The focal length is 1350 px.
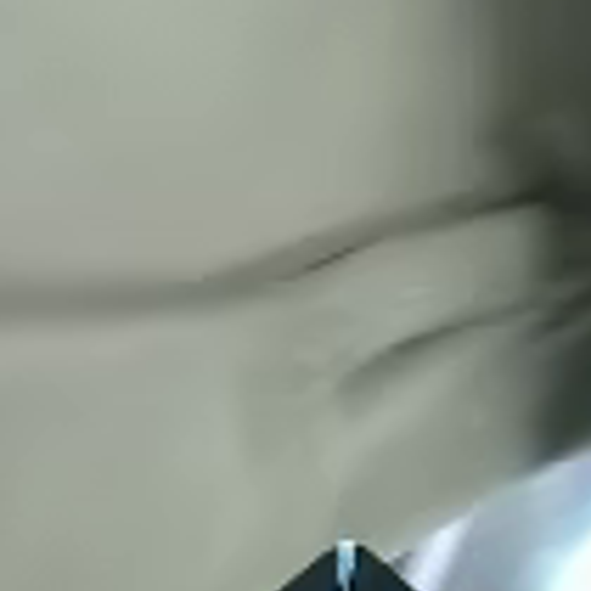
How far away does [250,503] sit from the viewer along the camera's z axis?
39.2cm

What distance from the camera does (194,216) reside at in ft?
1.192

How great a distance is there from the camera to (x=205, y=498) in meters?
0.381

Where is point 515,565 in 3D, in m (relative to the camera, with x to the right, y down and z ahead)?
(0.079, 0.097, 0.477)

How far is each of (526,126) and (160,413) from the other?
0.160 meters

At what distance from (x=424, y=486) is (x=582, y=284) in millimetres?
93

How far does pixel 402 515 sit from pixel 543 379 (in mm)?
75

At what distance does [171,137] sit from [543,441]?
194mm

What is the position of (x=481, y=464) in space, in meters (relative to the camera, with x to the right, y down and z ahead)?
(0.063, 0.058, 0.457)

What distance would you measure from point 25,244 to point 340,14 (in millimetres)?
116

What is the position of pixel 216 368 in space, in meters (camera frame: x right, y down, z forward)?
(-0.022, 0.021, 0.380)

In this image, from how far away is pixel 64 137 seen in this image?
0.335 m

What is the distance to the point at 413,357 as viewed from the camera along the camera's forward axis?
0.433m

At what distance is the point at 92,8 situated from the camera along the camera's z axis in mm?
336

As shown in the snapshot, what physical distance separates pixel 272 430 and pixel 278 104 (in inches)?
3.70

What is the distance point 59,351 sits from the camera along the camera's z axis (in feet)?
1.137

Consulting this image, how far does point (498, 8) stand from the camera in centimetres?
42.2

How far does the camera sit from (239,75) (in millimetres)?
367
